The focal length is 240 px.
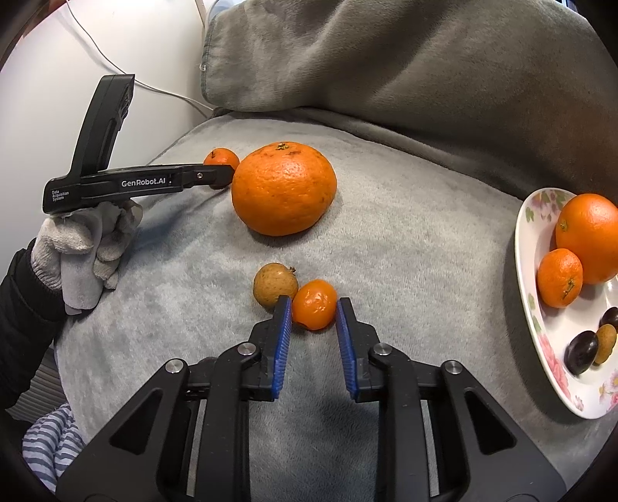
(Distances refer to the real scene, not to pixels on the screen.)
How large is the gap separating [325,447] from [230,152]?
254 mm

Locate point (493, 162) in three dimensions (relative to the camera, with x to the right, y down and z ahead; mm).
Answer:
(164, -74, 159)

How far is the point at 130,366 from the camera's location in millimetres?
121

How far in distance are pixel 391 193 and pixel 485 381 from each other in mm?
149

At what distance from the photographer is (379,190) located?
0.181 m

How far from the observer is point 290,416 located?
99 millimetres

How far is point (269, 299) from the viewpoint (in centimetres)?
12.6

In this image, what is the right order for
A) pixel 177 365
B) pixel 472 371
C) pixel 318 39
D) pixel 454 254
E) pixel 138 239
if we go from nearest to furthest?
1. pixel 177 365
2. pixel 472 371
3. pixel 454 254
4. pixel 318 39
5. pixel 138 239

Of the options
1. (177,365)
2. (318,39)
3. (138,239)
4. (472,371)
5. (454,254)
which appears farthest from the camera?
(138,239)

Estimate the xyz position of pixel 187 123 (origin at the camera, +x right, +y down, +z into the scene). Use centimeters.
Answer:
(-22.5, -22.0, 35.0)

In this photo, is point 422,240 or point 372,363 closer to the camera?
point 372,363

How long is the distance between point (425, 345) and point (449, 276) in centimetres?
4.7

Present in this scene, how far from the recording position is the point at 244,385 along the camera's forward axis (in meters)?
0.065

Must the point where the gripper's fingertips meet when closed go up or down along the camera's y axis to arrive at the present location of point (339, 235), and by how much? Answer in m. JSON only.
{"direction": "up", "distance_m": 0.043}

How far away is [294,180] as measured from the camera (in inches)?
5.41

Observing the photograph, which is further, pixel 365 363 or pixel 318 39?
pixel 318 39

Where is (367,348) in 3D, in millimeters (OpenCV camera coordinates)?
(21, 39, 81)

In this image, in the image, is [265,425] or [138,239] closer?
[265,425]

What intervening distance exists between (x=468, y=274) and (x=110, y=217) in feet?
0.901

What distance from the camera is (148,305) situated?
0.153 meters

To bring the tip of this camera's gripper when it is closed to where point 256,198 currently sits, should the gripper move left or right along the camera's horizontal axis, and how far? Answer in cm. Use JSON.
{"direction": "left", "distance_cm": 3.4}

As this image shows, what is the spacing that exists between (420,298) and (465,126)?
15.1cm

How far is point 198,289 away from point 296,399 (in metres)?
0.102

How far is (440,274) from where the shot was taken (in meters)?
0.131

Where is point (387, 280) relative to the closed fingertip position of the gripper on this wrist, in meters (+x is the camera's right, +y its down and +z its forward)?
(0.045, -0.015, 0.007)

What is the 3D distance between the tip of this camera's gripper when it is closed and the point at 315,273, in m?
0.026

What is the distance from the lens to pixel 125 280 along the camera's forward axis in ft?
0.565
